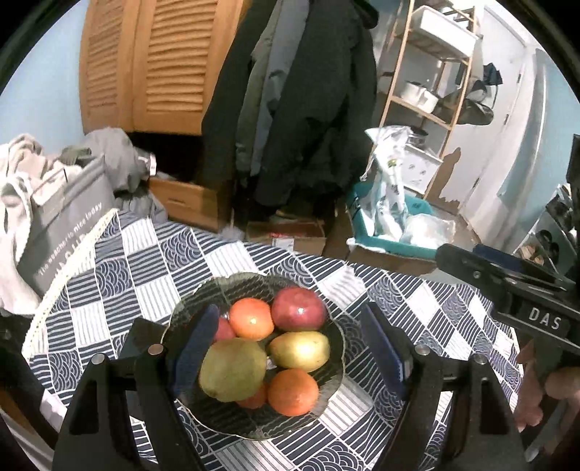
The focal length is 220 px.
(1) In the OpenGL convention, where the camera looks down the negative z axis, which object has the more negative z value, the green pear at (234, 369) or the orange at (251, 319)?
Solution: the orange
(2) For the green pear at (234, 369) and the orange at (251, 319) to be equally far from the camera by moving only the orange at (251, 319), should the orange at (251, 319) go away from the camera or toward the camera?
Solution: toward the camera
